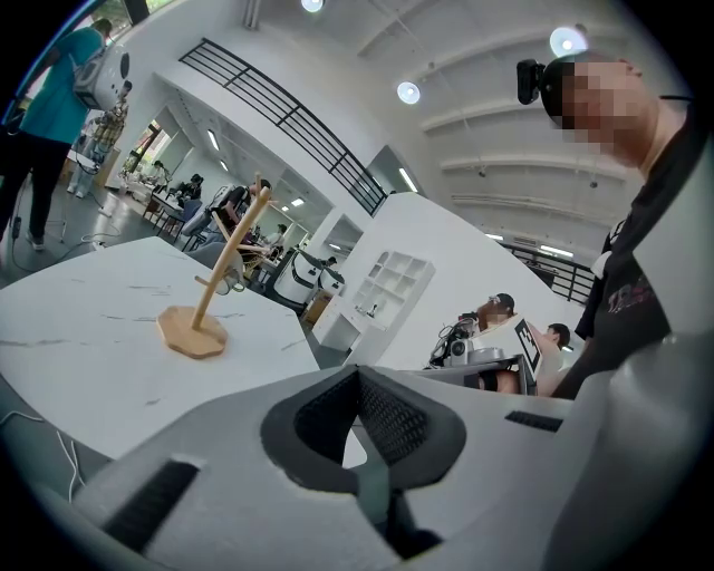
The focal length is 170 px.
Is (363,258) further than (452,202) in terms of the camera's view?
No

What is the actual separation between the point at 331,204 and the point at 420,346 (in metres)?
3.375

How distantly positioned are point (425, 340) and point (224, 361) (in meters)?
2.145

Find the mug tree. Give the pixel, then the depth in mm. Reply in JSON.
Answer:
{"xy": [205, 298], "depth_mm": 271}

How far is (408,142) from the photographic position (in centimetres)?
374.4

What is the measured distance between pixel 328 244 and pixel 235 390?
428.3cm

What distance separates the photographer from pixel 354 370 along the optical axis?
97mm

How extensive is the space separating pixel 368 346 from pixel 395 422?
225.5cm

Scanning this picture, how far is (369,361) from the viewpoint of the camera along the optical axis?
2244 mm

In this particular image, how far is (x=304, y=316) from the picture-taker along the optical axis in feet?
9.837

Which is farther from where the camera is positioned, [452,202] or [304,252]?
[452,202]

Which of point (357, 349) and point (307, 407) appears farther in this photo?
point (357, 349)

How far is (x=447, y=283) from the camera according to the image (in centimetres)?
213.9

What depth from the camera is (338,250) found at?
4.449m

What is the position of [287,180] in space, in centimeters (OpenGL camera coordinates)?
(-163.2, 248.3, -346.7)

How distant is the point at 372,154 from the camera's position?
11.863ft

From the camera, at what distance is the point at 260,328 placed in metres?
0.486

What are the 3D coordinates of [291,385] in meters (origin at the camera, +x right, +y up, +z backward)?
(-0.033, -0.052, -0.077)
